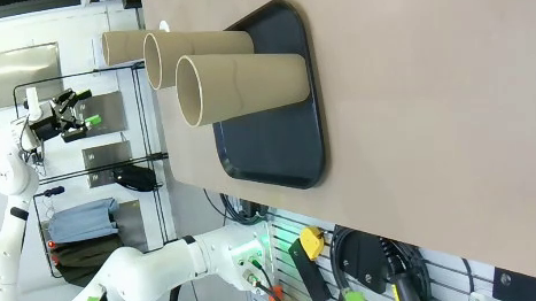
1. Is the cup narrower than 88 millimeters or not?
yes
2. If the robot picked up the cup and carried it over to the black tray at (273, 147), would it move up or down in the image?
down
